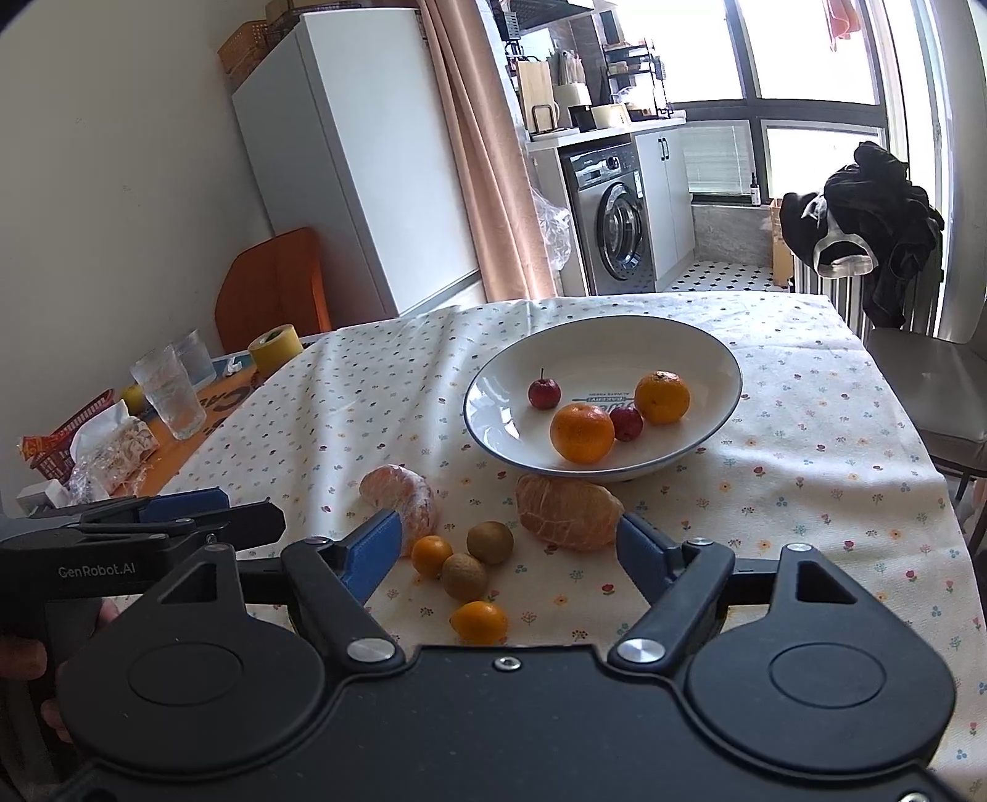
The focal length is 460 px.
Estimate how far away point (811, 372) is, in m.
0.333
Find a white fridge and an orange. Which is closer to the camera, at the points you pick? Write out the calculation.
White fridge: pixel (340, 118), depth ≈ 89.4 cm
Orange: pixel (580, 432), depth ≈ 29.5 cm
Depths: 29.5 < 89.4
Closer to the camera: orange
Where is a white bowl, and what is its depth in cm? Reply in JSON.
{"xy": [598, 360], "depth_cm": 40.7}
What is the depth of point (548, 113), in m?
1.570
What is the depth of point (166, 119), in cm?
91.9
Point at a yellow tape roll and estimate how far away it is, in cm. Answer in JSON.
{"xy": [279, 346], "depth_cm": 62.3}
